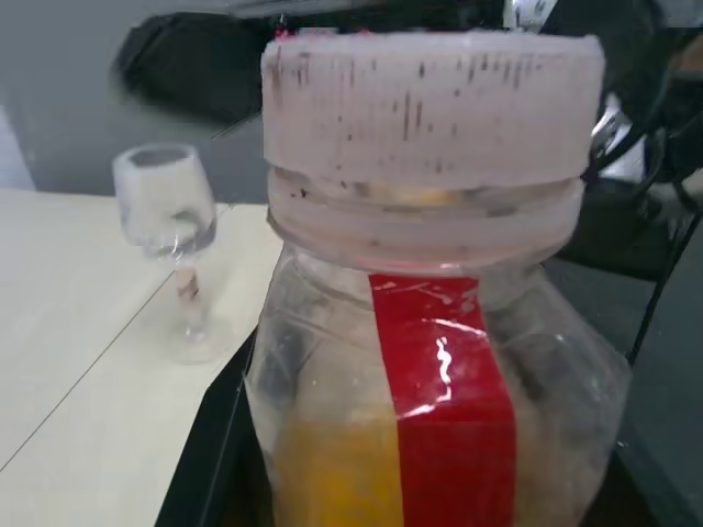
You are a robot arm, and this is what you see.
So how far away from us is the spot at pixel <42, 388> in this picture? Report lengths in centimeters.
Roughly 34 cm
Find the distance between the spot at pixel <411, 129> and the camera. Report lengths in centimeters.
Roughly 6 cm
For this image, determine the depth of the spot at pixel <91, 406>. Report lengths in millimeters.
Roughly 326 mm
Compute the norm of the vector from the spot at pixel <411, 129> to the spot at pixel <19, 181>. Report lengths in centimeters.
Roughly 88 cm
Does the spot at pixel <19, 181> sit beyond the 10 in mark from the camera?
Yes
